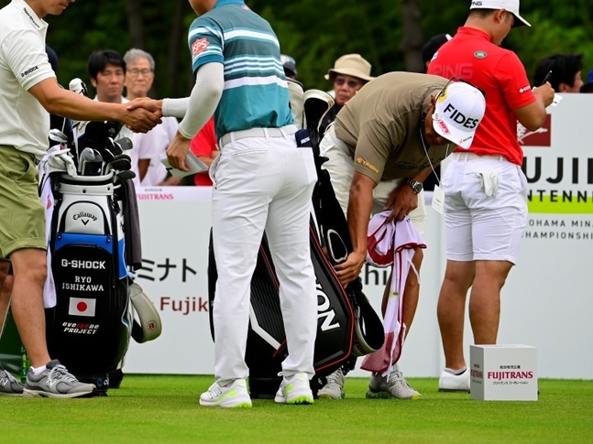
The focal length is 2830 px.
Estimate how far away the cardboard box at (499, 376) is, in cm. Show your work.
Opposite edges: (470, 373), (537, 373)
Actual size ≈ 34.2 cm
Size in the image = 537 - 470 = 67 px
Depth = focal length * actual size / size in the image = 2830 * 34.2 / 67 = 1444.6 cm
